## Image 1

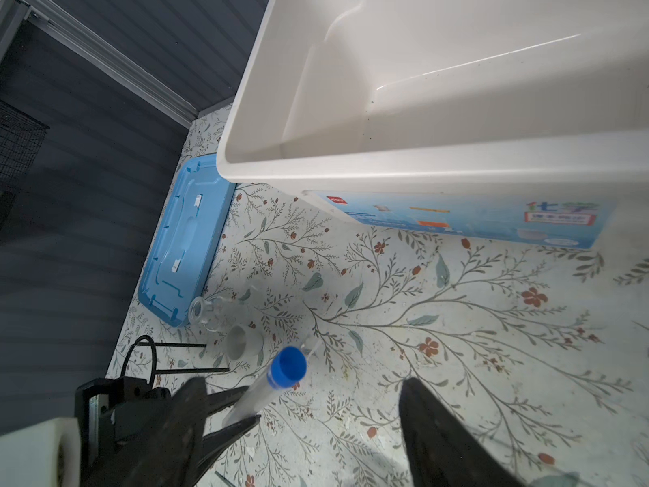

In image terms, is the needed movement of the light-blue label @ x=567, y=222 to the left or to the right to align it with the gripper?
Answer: left
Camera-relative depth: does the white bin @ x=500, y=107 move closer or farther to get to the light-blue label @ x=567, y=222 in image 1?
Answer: closer
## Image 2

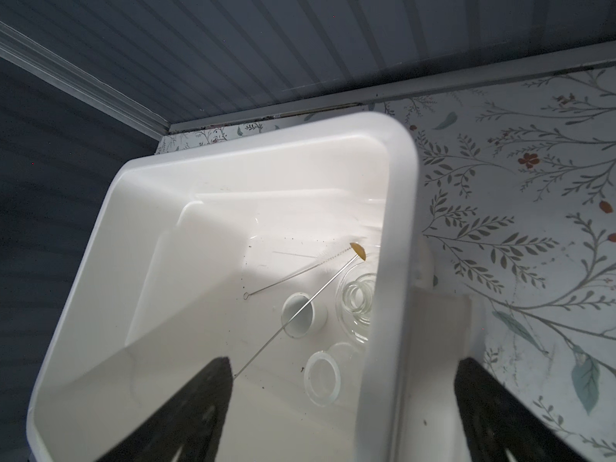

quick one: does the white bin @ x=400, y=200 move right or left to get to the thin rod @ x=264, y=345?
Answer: left
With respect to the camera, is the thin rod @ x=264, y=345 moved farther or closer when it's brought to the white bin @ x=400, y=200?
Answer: closer
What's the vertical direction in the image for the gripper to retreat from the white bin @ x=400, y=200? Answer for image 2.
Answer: down
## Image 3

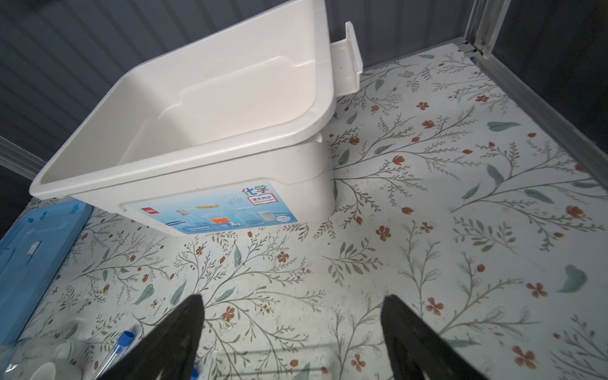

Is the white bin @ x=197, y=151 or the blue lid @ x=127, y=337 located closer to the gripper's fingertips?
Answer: the white bin
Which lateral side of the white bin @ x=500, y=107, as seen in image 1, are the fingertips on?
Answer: left
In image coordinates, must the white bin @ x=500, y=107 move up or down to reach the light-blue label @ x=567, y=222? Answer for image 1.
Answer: down
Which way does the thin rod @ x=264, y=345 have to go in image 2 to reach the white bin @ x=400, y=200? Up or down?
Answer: up
